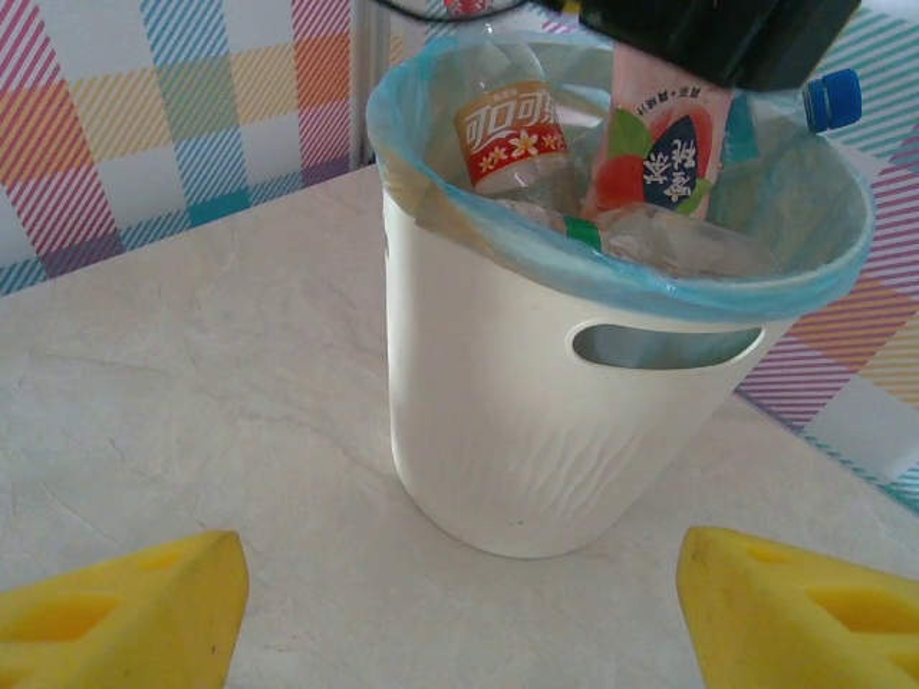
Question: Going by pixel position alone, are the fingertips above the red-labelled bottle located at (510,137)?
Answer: No.

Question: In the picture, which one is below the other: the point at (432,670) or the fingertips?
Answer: The point at (432,670).

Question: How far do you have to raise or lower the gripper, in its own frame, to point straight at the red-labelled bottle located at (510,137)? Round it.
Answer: 4 cm up.

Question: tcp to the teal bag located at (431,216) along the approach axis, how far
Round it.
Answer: 17 cm.

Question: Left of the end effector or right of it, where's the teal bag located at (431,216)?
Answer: Left.

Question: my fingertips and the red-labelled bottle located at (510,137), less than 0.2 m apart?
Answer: No.

